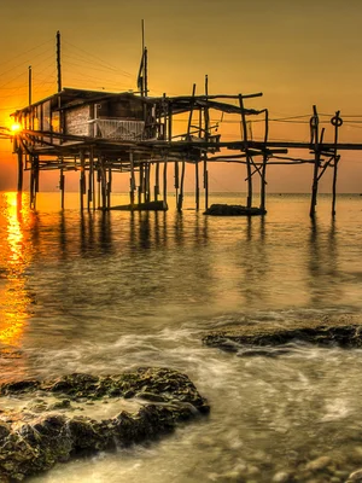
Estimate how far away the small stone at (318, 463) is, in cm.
344.1
